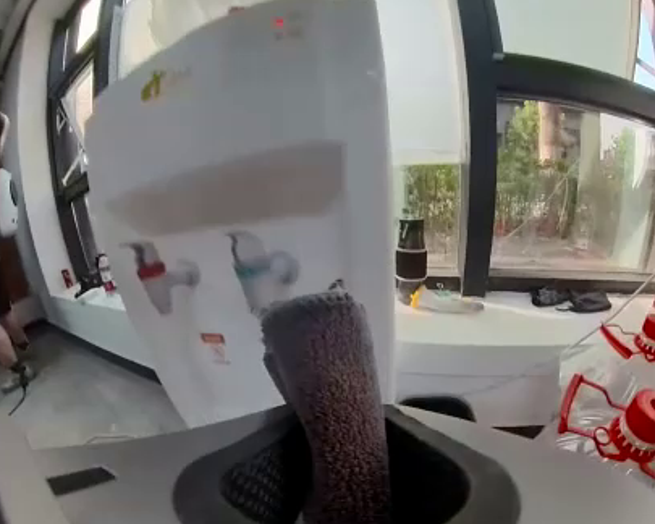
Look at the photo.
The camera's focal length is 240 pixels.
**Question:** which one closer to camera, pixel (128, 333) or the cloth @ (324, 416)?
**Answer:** cloth @ (324, 416)

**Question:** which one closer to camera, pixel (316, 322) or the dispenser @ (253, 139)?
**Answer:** pixel (316, 322)

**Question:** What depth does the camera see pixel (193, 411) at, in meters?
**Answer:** 0.293

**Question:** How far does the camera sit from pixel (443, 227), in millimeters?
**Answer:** 759

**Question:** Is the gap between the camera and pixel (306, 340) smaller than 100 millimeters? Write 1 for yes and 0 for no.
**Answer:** 1

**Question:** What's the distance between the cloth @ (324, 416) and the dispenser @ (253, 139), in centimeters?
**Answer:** 16.1

